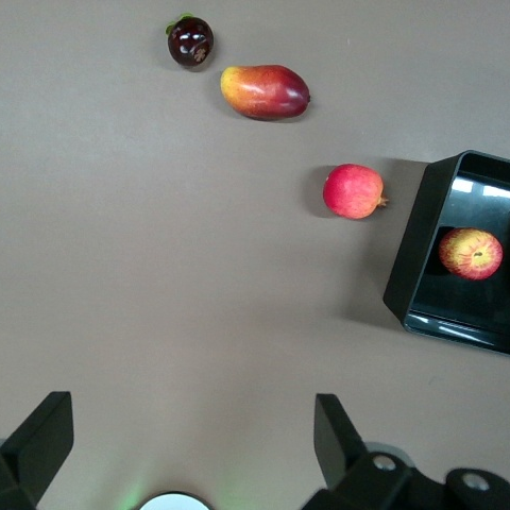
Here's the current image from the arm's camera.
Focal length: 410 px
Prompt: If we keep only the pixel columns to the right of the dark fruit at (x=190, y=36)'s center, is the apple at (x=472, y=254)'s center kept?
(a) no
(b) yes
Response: b

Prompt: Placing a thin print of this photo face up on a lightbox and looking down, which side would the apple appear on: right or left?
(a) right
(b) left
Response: a

